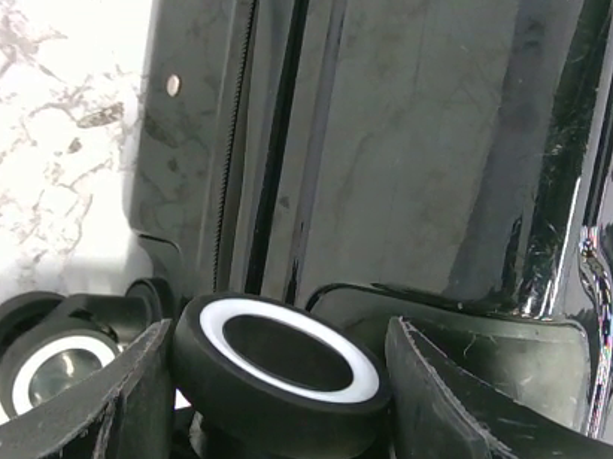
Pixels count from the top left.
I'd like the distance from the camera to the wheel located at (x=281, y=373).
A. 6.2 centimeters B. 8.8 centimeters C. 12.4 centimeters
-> C
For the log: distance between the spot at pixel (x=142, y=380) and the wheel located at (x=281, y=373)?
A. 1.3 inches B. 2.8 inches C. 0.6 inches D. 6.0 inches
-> A
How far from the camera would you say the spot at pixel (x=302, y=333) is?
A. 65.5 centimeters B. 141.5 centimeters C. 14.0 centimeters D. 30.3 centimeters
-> C
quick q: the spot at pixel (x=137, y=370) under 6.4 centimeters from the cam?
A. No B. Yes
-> A
